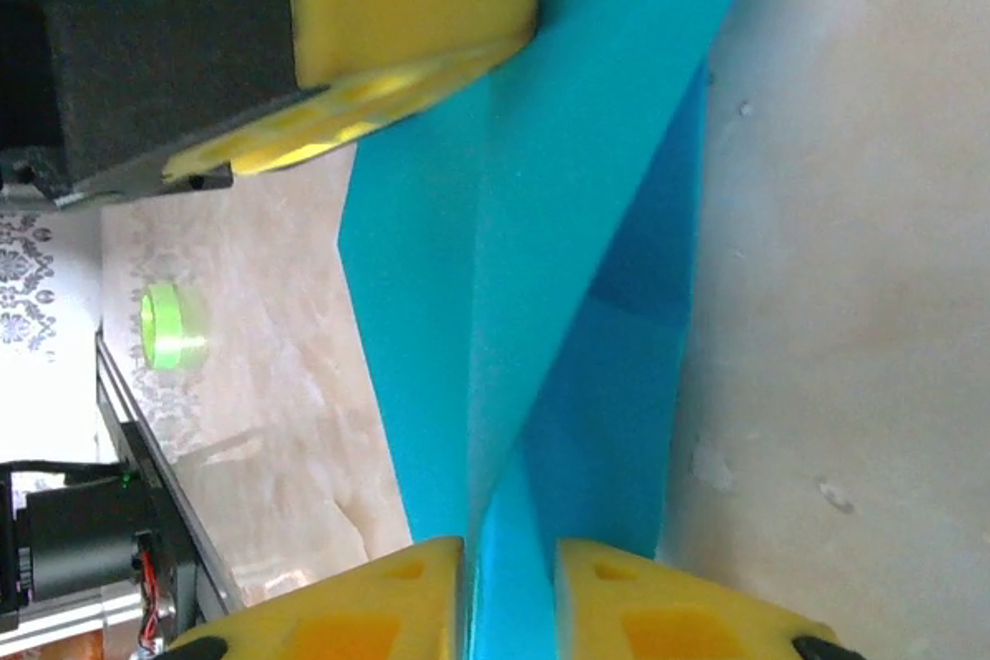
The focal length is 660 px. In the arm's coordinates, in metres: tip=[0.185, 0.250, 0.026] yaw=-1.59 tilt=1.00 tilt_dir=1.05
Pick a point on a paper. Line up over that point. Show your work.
Paper: pixel (539, 168)
Spot straight below the gripper: (512, 570)
Gap right in the picture ≈ -0.002 m
Gap up in the picture ≈ 0.058 m
Picture right, in the arm's axes = (cos(yaw), sin(yaw)) = (cos(-1.59), sin(-1.59)) = (-0.019, -1.000)
Picture up, in the arm's axes = (-sin(yaw), cos(yaw)) = (1.000, -0.019)
Move = gap right × picture right + gap up × picture up = -0.002 × (-0.019, -1.000) + 0.058 × (1.000, -0.019) = (0.058, 0.001) m
Target = tip + move = (0.185, 0.250) + (0.058, 0.001) = (0.243, 0.251) m
Distance to move = √(0.058² + 0.001²) = 0.058 m
Lined up before the move (within 0.02 m)? 0.058 ≥ 0.02, so no
